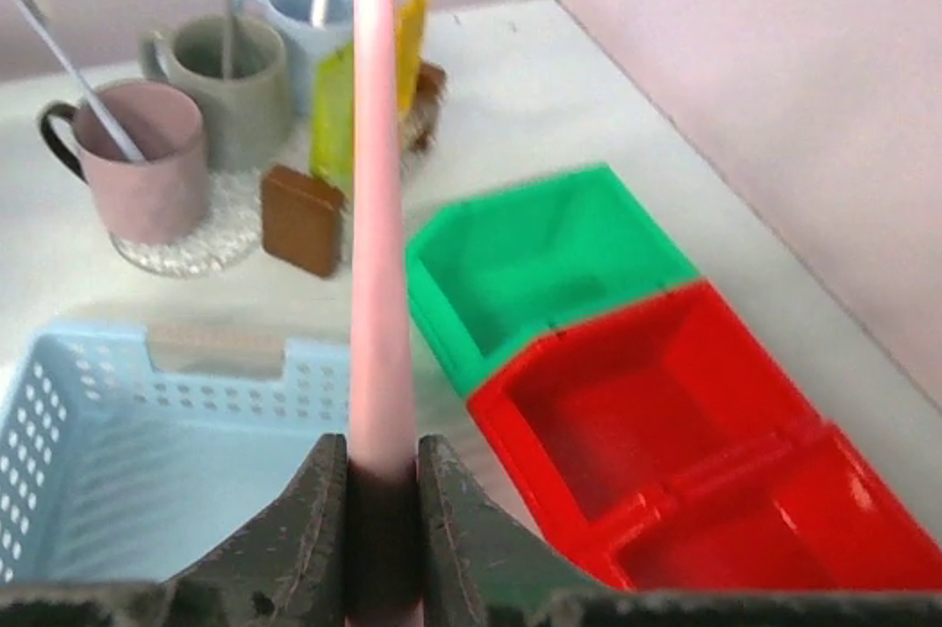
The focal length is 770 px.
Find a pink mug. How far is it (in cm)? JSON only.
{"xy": [145, 195], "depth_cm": 53.2}
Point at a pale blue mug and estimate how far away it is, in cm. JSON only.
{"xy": [283, 0], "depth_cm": 66.6}
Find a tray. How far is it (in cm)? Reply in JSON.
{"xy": [145, 451], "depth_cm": 48.6}
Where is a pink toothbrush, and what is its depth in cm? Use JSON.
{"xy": [383, 527], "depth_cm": 12.2}
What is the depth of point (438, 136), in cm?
69.4
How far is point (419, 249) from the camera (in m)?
0.54
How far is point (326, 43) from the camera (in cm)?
62.5
